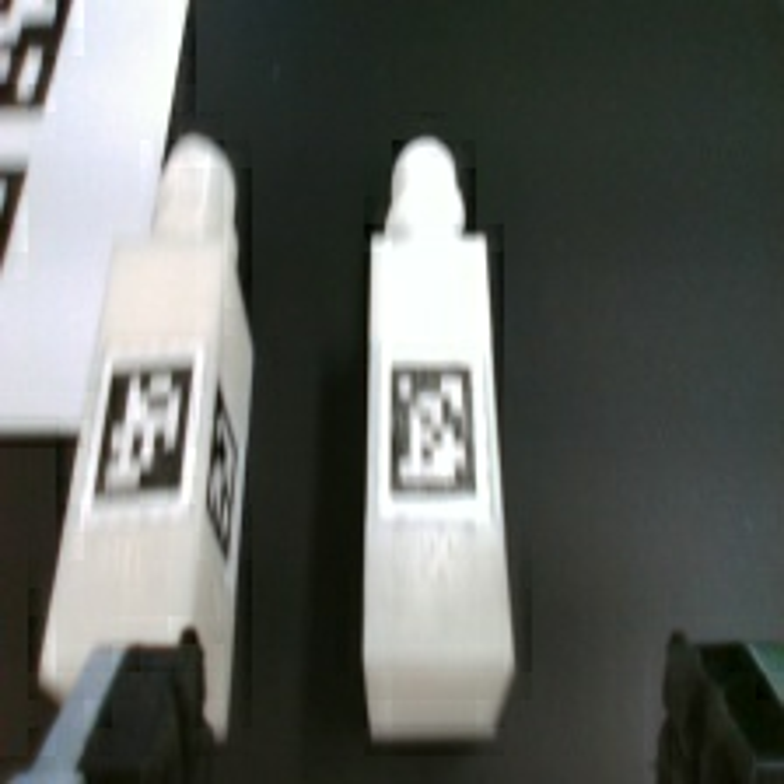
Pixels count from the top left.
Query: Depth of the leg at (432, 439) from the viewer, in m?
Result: 0.124 m
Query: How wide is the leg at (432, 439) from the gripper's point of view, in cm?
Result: 2.8 cm
